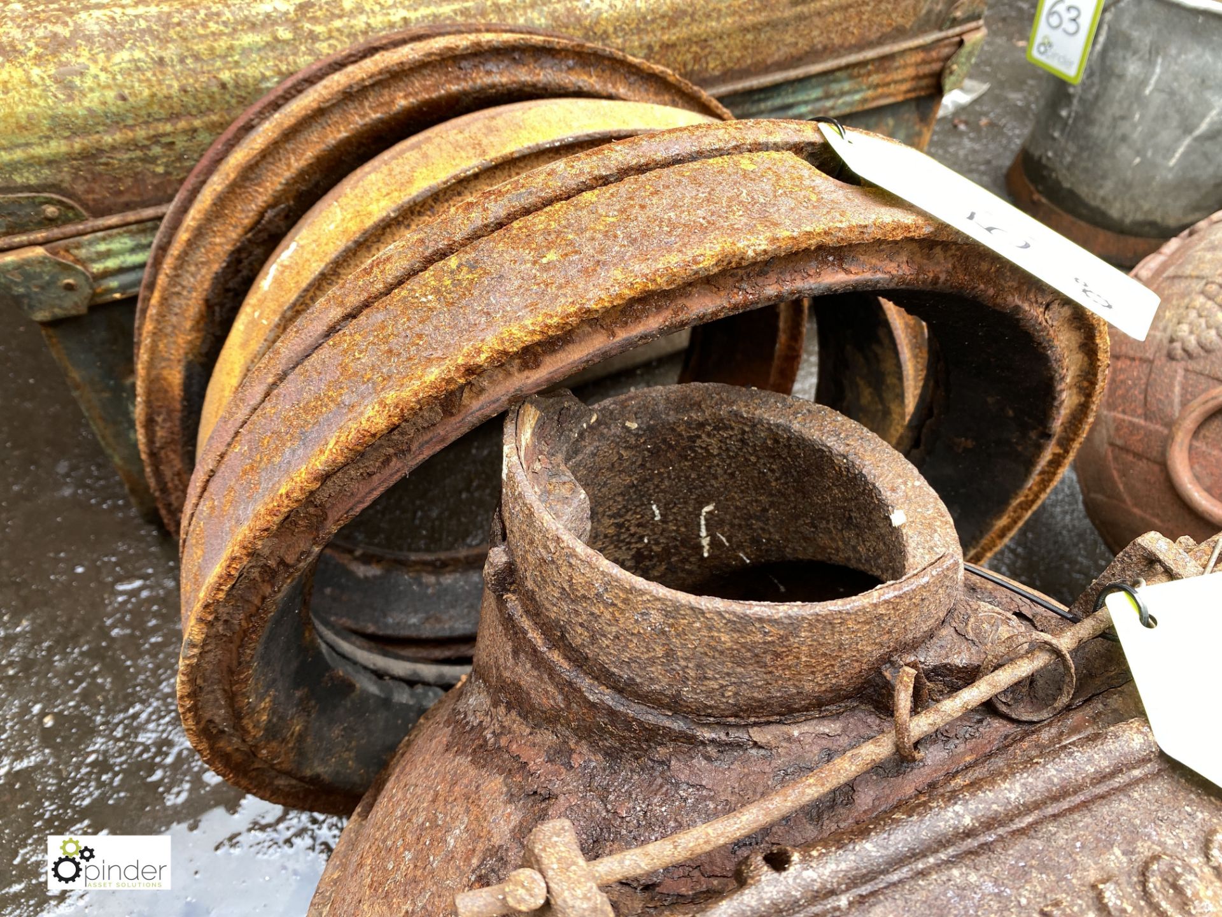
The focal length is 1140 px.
depth from camera for the white auction tag at (997,227)
Measure in cm. Return JSON.
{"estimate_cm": 41.5}
